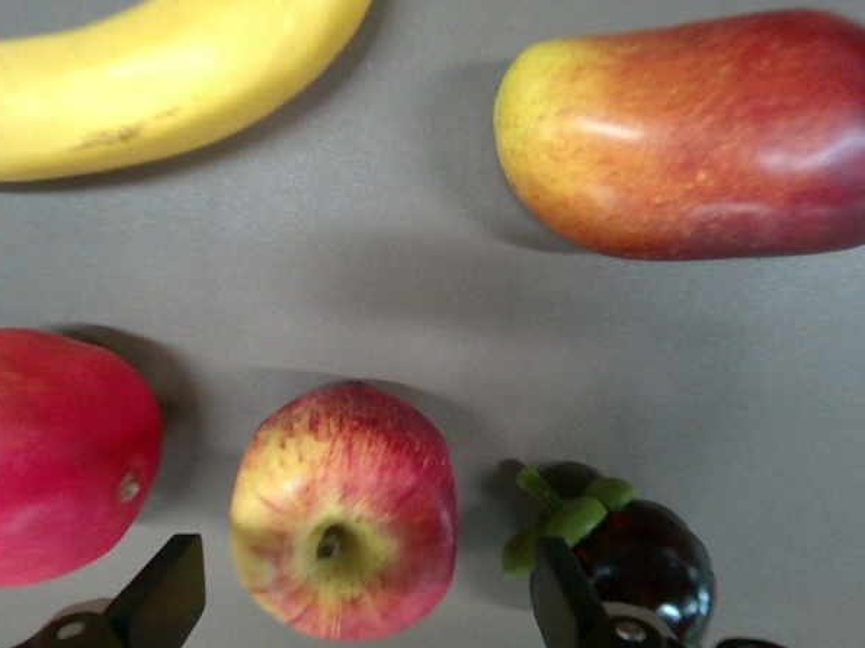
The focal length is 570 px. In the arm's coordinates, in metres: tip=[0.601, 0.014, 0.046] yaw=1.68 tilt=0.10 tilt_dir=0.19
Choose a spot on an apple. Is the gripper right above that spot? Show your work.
Apple: at (345, 532)
Spot straight below the gripper: (369, 567)
Gap right in the picture ≈ -0.005 m
Gap up in the picture ≈ 0.015 m
Picture right, in the arm's axes = (cos(yaw), sin(yaw)) = (cos(1.68), sin(1.68)) = (-0.109, 0.994)
Picture up, in the arm's axes = (-sin(yaw), cos(yaw)) = (-0.994, -0.109)
Move = gap right × picture right + gap up × picture up = -0.005 × (-0.109, 0.994) + 0.015 × (-0.994, -0.109) = (-0.014, -0.007) m
New position = tip + move = (0.601, 0.014) + (-0.014, -0.007) = (0.587, 0.007) m
Length of the move = √((-0.014)² + (-0.007)²) = 0.016 m
Lined up (within 0.02 m)? 0.016 < 0.02, so yes
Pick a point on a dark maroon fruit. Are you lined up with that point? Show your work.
Dark maroon fruit: at (633, 560)
Spot straight below the gripper: (369, 567)
Gap right in the picture ≈ 0.081 m
Gap up in the picture ≈ -0.005 m
Picture right, in the arm's axes = (cos(yaw), sin(yaw)) = (cos(1.68), sin(1.68)) = (-0.109, 0.994)
Picture up, in the arm's axes = (-sin(yaw), cos(yaw)) = (-0.994, -0.109)
Move = gap right × picture right + gap up × picture up = 0.081 × (-0.109, 0.994) + (-0.005) × (-0.994, -0.109) = (-0.004, 0.081) m
New position = tip + move = (0.601, 0.014) + (-0.004, 0.081) = (0.597, 0.095) m
Length of the move = √((-0.004)² + 0.081²) = 0.081 m
Lined up (within 0.02 m)? 0.081 ≥ 0.02, so no
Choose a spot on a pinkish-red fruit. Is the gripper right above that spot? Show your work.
Pinkish-red fruit: at (37, 454)
Spot straight below the gripper: (369, 567)
Gap right in the picture ≈ -0.084 m
Gap up in the picture ≈ 0.040 m
Picture right, in the arm's axes = (cos(yaw), sin(yaw)) = (cos(1.68), sin(1.68)) = (-0.109, 0.994)
Picture up, in the arm's axes = (-sin(yaw), cos(yaw)) = (-0.994, -0.109)
Move = gap right × picture right + gap up × picture up = -0.084 × (-0.109, 0.994) + 0.040 × (-0.994, -0.109) = (-0.031, -0.088) m
New position = tip + move = (0.601, 0.014) + (-0.031, -0.088) = (0.570, -0.074) m
Length of the move = √((-0.031)² + (-0.088)²) = 0.093 m
Lined up (within 0.02 m)? 0.093 ≥ 0.02, so no
